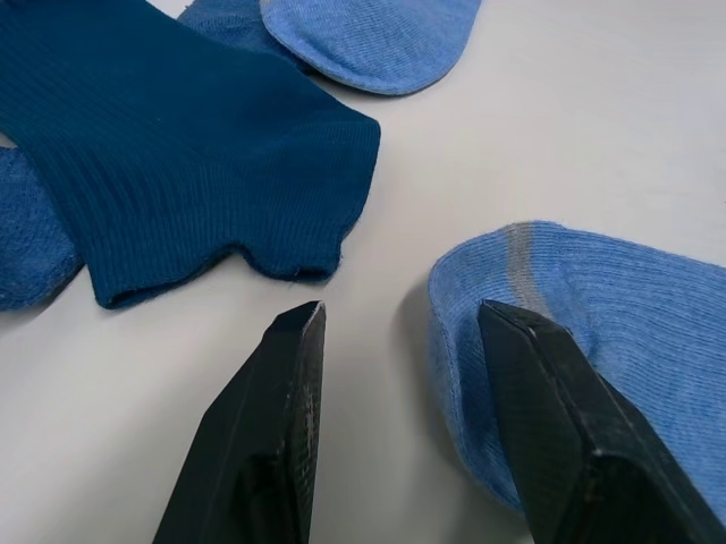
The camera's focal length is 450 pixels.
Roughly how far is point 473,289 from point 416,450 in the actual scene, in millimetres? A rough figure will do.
40
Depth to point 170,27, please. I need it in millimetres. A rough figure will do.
163
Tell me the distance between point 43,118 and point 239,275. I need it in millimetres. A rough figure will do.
80
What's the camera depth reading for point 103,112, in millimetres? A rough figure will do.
136
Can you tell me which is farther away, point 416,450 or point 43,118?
point 43,118
